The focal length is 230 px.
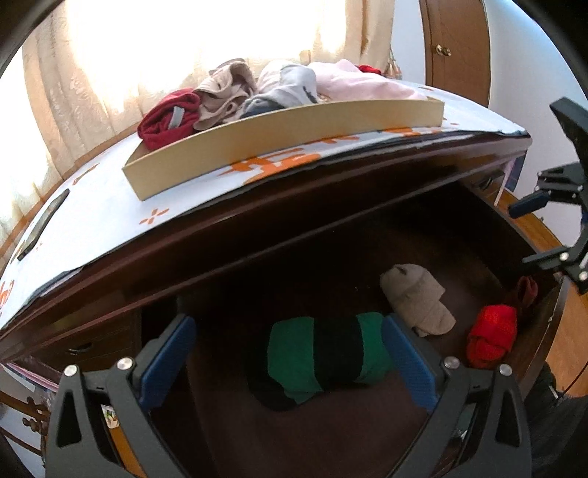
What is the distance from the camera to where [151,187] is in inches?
4.81

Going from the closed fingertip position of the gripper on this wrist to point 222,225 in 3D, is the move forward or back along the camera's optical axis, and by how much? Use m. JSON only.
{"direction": "back", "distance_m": 0.023}

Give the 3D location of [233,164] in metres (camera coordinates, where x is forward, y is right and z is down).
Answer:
(0.133, -0.034, -0.055)

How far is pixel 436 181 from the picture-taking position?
166 mm

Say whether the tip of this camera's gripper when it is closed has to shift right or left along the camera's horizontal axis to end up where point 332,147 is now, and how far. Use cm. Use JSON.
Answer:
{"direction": "right", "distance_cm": 2.8}

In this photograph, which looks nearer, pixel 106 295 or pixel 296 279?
pixel 106 295

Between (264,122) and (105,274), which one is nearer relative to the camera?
(105,274)

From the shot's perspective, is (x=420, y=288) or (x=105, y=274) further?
(x=420, y=288)

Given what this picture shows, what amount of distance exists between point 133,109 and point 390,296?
0.644 metres

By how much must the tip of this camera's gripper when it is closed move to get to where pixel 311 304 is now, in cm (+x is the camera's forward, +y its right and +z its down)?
(8.7, 2.4, 1.8)

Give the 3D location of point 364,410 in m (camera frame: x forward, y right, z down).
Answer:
(0.146, 0.065, 0.133)

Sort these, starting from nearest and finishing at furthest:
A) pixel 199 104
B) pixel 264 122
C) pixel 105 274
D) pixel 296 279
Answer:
pixel 105 274, pixel 264 122, pixel 199 104, pixel 296 279

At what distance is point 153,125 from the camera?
15.2cm

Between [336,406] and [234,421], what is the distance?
89 millimetres

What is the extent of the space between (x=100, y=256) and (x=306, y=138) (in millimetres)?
147

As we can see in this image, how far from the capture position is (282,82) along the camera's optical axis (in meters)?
0.139

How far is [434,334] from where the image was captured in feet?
0.573

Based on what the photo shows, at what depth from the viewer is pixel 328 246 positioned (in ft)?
0.854

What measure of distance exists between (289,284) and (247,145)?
5.86 inches

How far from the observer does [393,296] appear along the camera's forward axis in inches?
7.66

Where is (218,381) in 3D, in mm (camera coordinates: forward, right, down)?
(177, -64, 121)

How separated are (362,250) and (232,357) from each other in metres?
0.182

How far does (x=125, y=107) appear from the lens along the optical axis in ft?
1.165

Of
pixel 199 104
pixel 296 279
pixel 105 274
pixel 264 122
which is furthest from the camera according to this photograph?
pixel 296 279

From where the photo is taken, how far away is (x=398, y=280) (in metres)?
0.194

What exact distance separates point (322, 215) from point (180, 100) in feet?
0.528

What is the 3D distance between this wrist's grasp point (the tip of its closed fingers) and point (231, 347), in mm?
103
